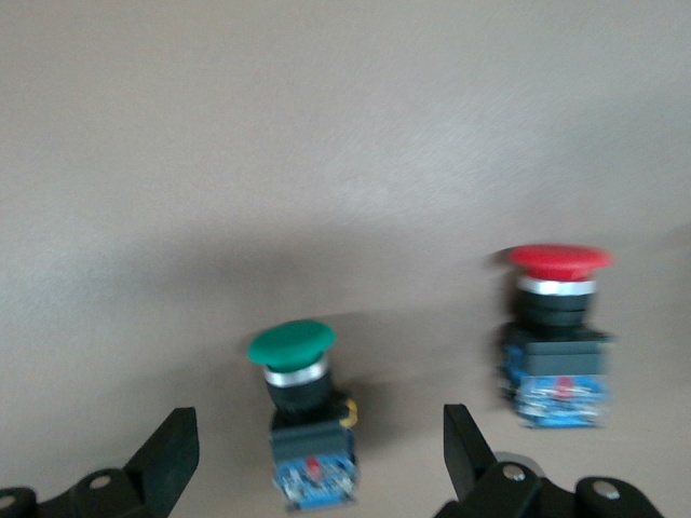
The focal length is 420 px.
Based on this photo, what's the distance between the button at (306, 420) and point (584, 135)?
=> 17.3 centimetres
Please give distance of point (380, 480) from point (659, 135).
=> 20.5 centimetres
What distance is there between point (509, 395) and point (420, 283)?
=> 6.3 centimetres
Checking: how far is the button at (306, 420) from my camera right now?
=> 17.4 centimetres
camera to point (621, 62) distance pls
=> 18.0 centimetres
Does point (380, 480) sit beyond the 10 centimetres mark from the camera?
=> Yes
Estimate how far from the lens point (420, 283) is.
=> 19.0 centimetres
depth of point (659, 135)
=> 18.4 centimetres
